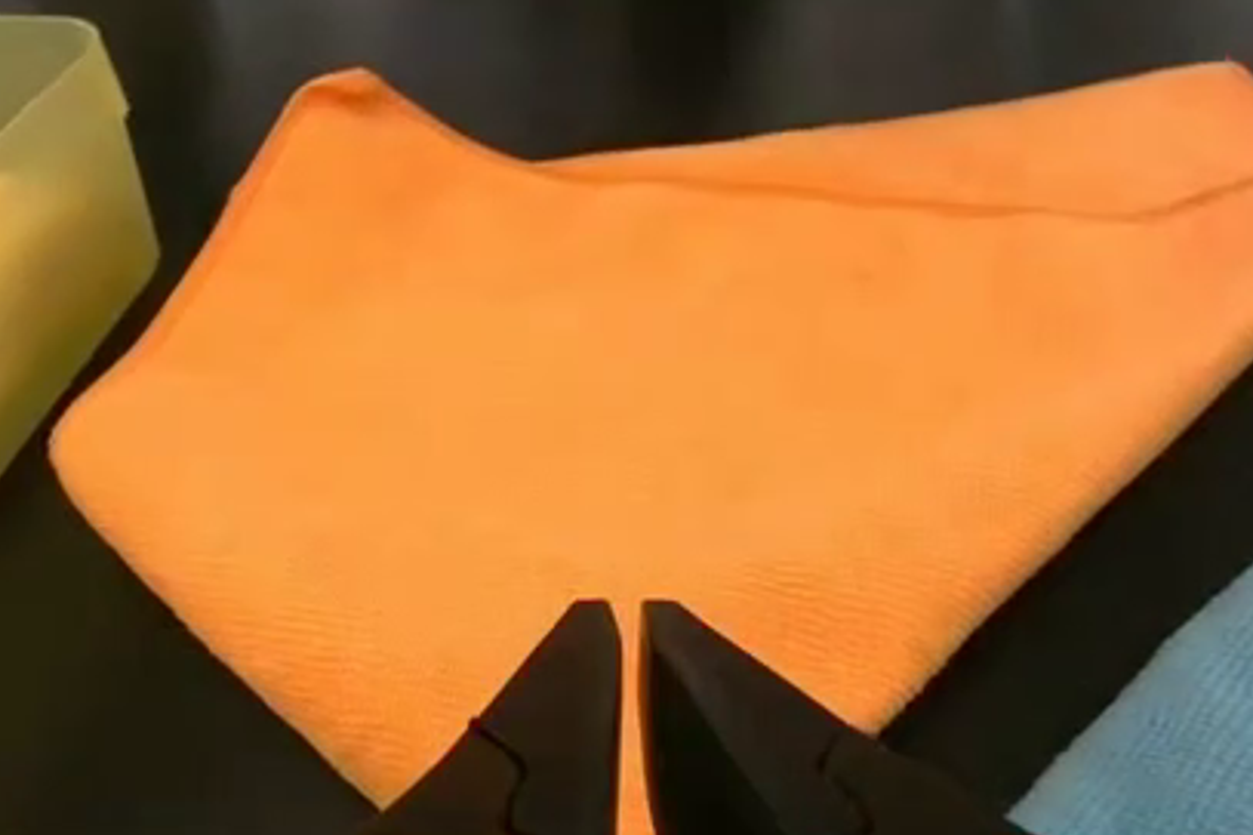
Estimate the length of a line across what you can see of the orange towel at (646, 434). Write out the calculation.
Physical span ~ 24.6 cm
Edge pixels: (53, 439), (1177, 431)
Apparent span = sqrt((1177 - 53)**2 + (439 - 431)**2) = 1124 px
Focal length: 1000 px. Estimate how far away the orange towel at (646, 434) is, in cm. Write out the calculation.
Depth = focal length * physical span / apparent span = 1000 * 24.6 / 1124 = 21.9 cm
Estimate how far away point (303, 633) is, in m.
0.195
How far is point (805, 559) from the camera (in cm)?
19.3
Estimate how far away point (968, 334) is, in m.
0.239
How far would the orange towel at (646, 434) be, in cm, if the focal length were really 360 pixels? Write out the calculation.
Depth = focal length * physical span / apparent span = 360 * 24.6 / 1124 = 7.9 cm
